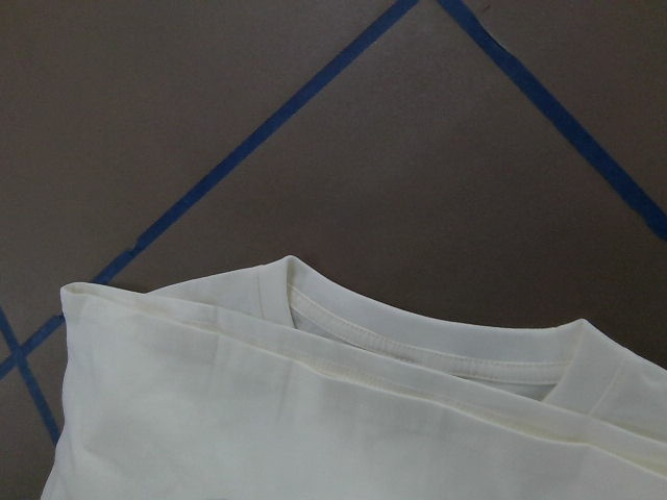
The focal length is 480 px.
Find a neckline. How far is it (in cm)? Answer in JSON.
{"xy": [570, 356], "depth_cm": 24.6}
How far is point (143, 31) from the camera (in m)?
0.36
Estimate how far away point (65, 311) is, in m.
0.35
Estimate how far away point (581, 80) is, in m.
0.26
